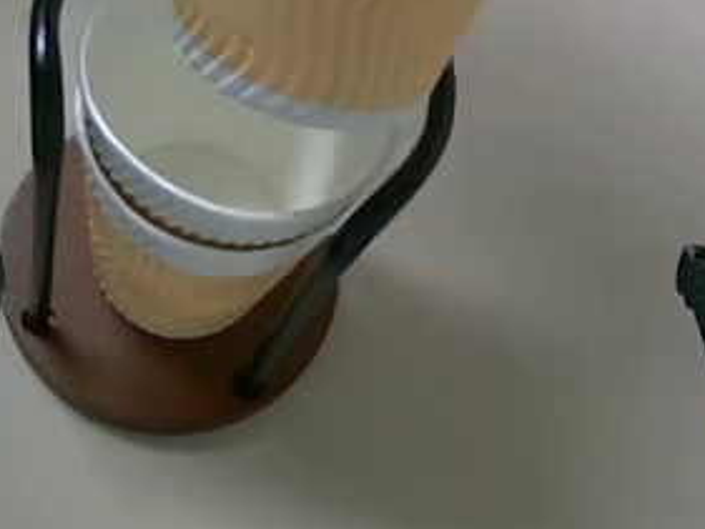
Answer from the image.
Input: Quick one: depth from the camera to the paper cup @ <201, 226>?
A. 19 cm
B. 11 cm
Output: A
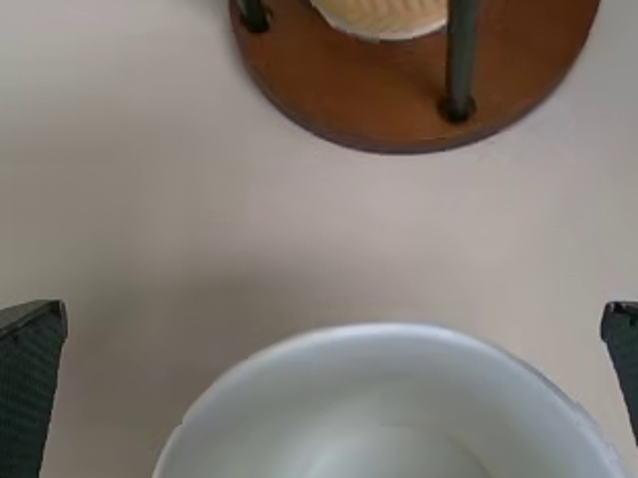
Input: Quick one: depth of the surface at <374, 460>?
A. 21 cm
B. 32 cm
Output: A
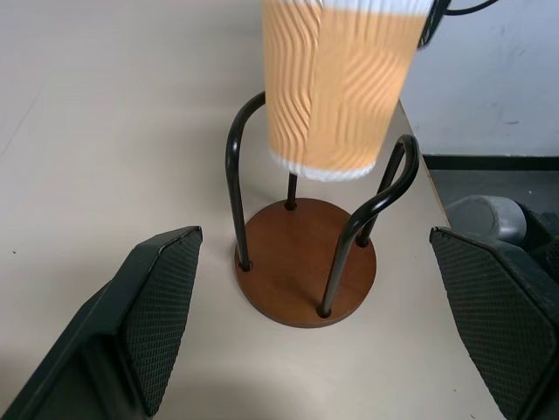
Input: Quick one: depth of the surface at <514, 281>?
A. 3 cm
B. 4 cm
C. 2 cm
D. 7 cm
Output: D
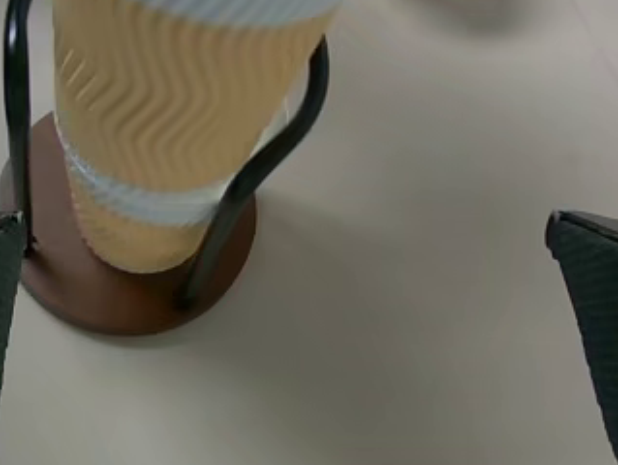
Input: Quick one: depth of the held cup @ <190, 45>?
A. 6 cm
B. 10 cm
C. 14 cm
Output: C
